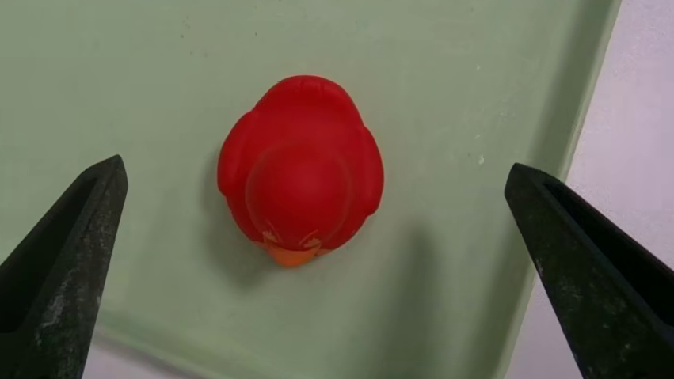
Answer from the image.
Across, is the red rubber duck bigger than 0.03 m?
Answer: Yes.
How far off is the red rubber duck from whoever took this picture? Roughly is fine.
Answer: The camera sees the red rubber duck at a depth of 0.12 m.
